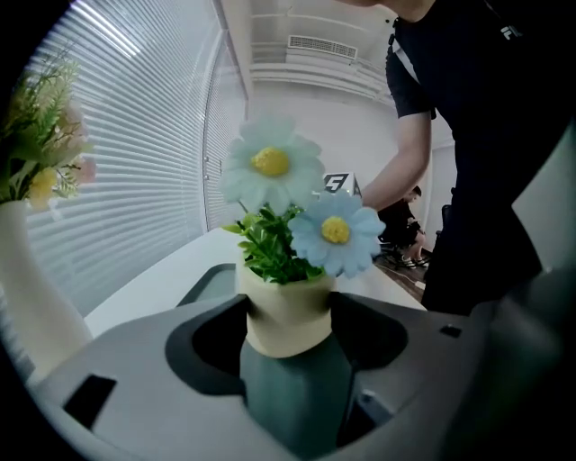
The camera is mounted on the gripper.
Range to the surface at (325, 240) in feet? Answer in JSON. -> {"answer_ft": 0.2}
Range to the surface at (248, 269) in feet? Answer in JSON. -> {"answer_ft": 0.3}
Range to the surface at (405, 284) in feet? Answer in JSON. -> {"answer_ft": 3.9}
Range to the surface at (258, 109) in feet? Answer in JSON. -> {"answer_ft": 5.0}
